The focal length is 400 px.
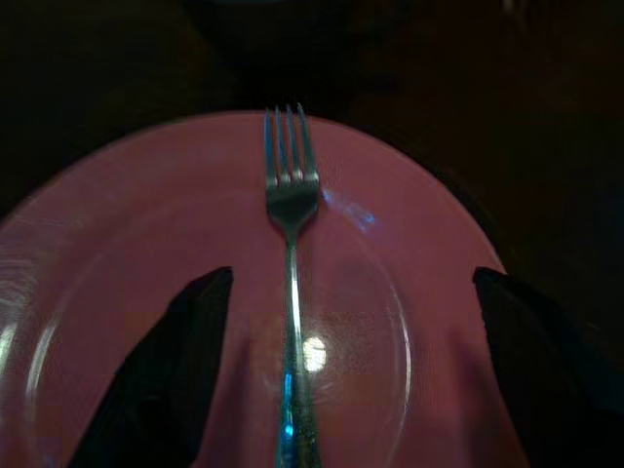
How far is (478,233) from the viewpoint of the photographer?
14.8 centimetres

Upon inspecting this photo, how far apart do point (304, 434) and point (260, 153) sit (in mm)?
112

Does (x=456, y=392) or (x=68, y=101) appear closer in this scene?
(x=456, y=392)

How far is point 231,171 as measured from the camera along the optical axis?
0.566 feet

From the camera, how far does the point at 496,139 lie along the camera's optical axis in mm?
198

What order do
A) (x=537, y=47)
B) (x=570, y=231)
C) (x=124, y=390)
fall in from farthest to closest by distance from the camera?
(x=537, y=47) → (x=570, y=231) → (x=124, y=390)

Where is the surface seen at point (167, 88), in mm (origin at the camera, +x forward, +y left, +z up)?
(228, 84, 82)

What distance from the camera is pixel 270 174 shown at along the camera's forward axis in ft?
0.55

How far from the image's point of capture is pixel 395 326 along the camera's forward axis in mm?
141

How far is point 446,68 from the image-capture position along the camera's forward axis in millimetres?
226

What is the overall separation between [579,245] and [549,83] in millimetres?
108

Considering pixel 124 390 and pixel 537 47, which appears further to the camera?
pixel 537 47

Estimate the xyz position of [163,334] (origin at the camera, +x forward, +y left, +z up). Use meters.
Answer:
(0.077, 0.029, -0.021)

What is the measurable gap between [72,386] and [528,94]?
252 millimetres

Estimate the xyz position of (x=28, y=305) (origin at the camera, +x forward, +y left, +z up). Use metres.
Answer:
(0.141, 0.102, -0.027)

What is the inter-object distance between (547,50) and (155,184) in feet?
0.78

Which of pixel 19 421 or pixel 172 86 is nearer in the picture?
pixel 19 421

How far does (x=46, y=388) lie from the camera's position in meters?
0.13

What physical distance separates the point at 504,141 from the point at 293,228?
0.393ft

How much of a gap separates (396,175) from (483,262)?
48mm

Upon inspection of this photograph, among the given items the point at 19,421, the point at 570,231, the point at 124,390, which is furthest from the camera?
the point at 570,231

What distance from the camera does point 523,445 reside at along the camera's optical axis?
81 mm

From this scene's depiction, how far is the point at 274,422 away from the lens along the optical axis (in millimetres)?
126
